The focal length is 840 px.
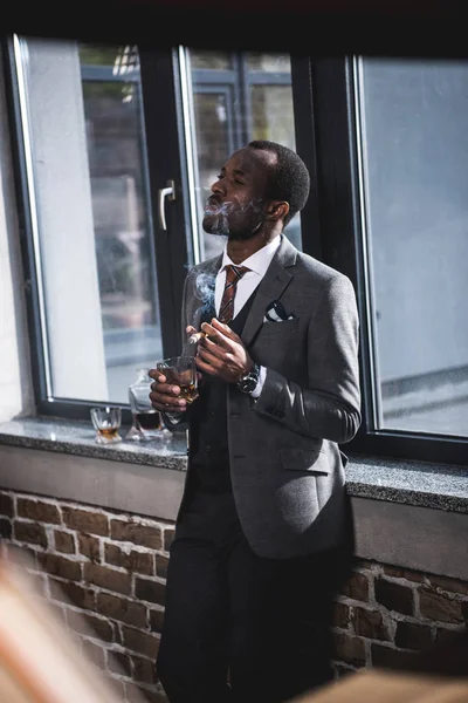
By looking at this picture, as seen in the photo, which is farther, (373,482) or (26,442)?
(26,442)

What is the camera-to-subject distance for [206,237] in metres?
3.10

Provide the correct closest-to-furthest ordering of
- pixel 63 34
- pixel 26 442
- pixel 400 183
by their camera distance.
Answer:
pixel 63 34 → pixel 400 183 → pixel 26 442

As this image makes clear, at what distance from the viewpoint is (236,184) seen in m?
2.16

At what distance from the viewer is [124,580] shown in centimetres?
304

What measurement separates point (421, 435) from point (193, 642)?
880 millimetres

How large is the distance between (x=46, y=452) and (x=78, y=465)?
0.19 meters

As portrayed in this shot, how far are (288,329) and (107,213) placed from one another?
5.38 feet

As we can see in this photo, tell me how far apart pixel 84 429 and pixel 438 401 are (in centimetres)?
152

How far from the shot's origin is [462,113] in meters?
2.29

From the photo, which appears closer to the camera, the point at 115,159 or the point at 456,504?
the point at 456,504

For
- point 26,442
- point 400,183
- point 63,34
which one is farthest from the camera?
point 26,442

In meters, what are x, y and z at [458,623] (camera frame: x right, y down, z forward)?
(0.57, 0.69, 2.13)

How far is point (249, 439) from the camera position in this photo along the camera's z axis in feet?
6.93

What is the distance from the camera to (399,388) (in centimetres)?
253

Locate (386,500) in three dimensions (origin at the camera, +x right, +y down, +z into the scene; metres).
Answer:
(0.41, 0.40, 2.23)

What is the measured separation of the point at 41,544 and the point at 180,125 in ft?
5.67

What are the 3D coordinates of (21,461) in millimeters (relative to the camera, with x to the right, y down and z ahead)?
(-856, 441, 3375)

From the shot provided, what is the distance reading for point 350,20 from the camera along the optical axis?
202 millimetres

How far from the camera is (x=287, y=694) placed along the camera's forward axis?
2.20 meters

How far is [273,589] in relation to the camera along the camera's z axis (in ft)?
7.00

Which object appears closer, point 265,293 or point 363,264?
point 265,293

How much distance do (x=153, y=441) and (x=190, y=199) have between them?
0.89 metres
